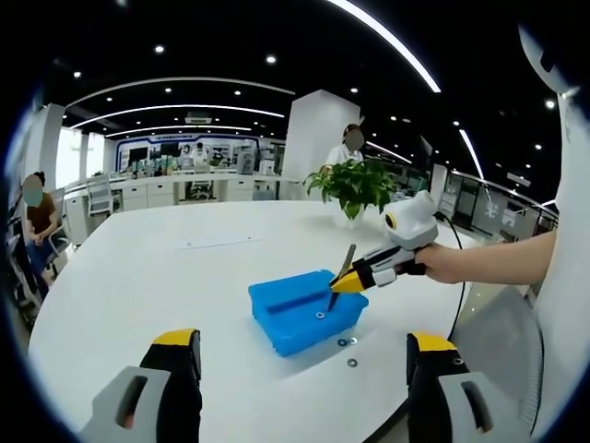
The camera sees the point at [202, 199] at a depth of 4.16 m.
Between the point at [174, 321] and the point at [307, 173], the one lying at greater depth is the point at [307, 173].
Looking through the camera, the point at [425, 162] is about 1.69 m away.
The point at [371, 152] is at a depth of 4.67 m.
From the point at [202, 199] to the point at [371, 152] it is 4.50 m.
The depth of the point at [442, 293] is 0.42 m.
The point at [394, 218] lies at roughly 0.26 m from the camera.
